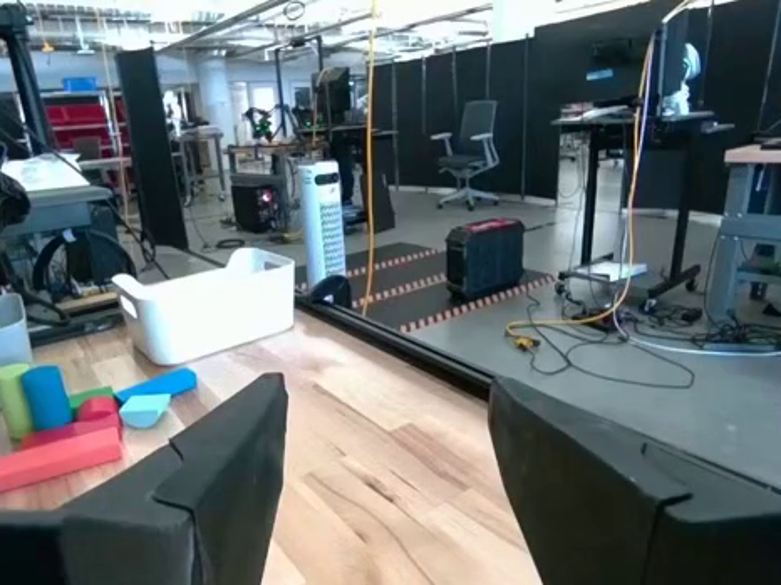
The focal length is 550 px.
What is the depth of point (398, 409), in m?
0.481
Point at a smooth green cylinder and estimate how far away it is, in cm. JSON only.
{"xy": [5, 376], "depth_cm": 45.3}
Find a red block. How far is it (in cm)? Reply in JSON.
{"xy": [91, 450], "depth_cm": 42.4}
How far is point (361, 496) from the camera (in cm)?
37.3
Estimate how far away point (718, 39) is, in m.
4.162
